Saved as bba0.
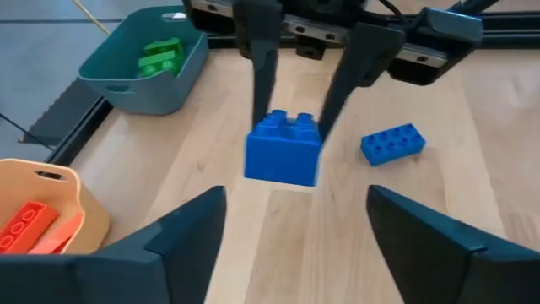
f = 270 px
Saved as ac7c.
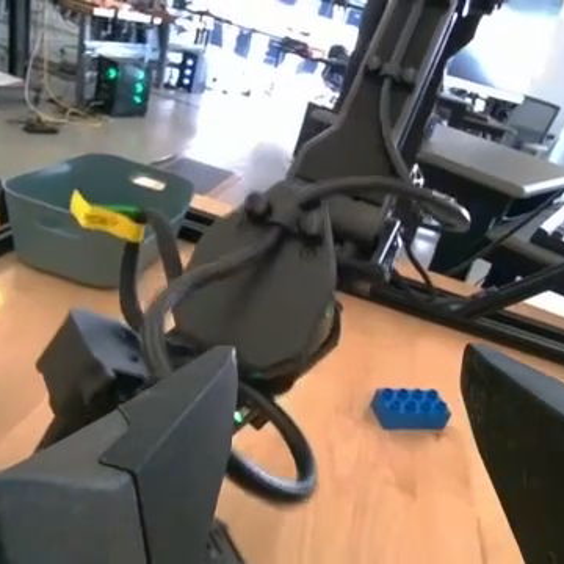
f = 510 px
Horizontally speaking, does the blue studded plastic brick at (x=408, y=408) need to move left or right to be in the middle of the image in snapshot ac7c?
left

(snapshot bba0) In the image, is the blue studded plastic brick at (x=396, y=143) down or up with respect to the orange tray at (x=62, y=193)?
up

